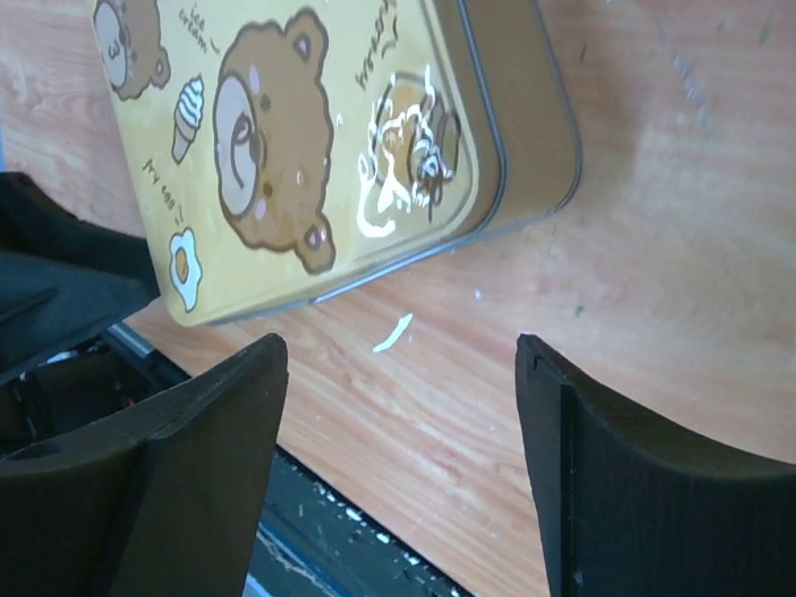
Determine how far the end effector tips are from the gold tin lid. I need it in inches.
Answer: 3.4
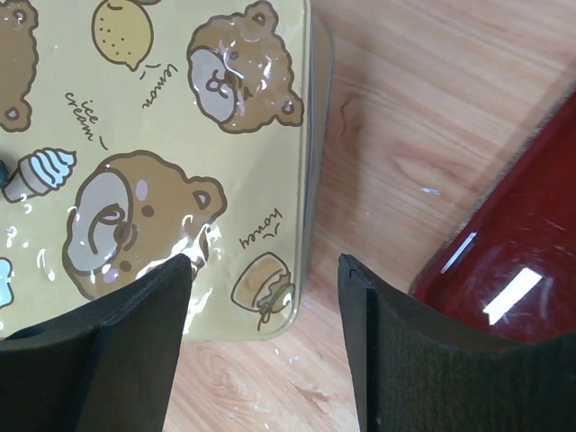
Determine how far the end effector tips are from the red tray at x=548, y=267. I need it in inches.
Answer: 5.8
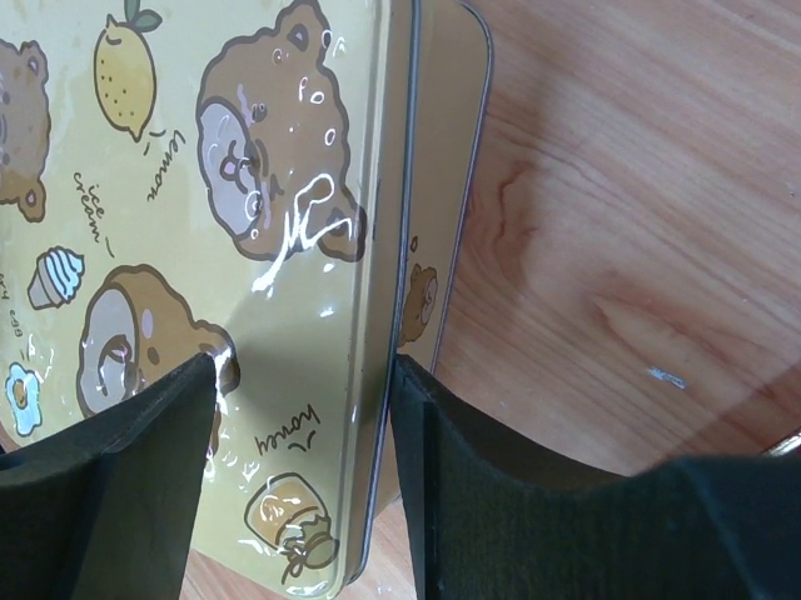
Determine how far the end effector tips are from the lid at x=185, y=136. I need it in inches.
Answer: 2.8
